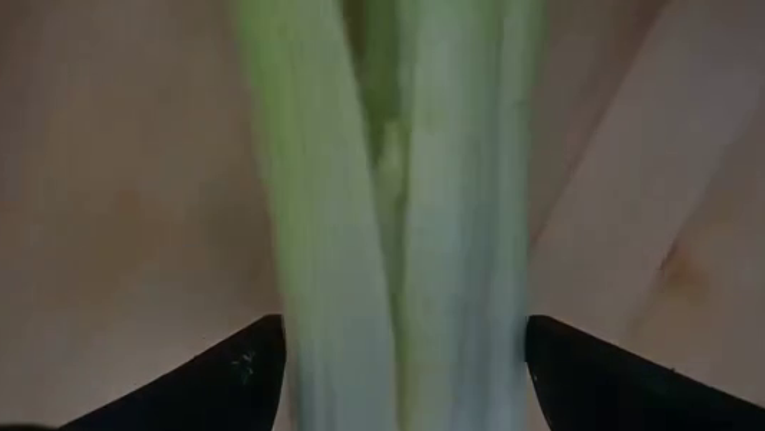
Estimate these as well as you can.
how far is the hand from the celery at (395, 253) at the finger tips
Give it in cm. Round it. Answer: 2cm.
